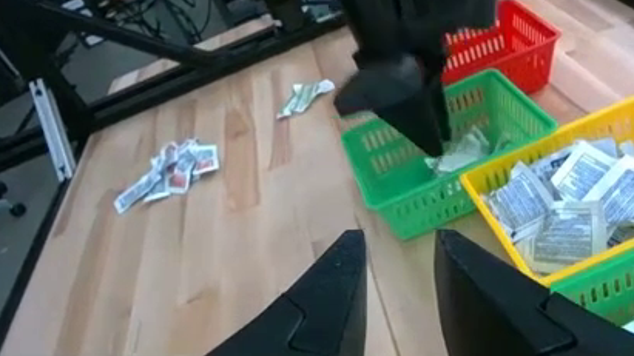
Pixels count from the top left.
[request] Work out which of pixel (88, 133) and pixel (40, 292) is closer to the camera. Reply in plain English.
[reply] That's pixel (40, 292).
[request] Measure the straight-line distance from pixel (40, 292) to pixel (529, 191). [centimeters] Reply in plain English.
[reply] About 49.7 cm apart.
[request] Taking pixel (374, 157) as the closer one, how much farther is pixel (68, 142)? [centimeters] Reply in plain English.
[reply] The gap is 29.7 cm.
[request] I'd like the distance from the camera to pixel (155, 276). [centimeters] Reply in plain English.
[reply] I'd estimate 49.5 cm.
[request] Depth to pixel (529, 191), please. [centimeters] Reply in plain English.
[reply] Approximately 33.1 cm.
[request] How far back from the lens is pixel (101, 171)? [centimeters] Reply in plain English.
[reply] Maybe 70.8 cm.
